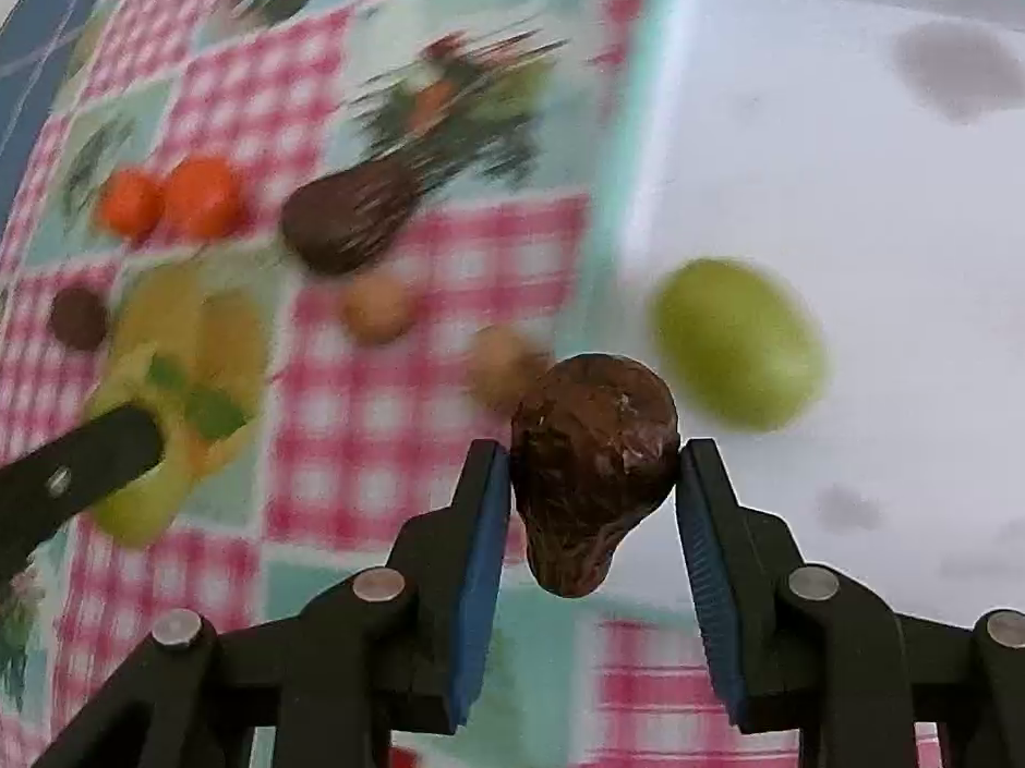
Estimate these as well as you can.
The range from the camera to the green fruit seen at (737, 343) is 0.16 m.
Measured across, the green fruit seen at (737, 343) comes to 0.05 m.
From the camera's viewpoint, the closer of the small orange fruit seen at (131, 200) and the white tray is the white tray.
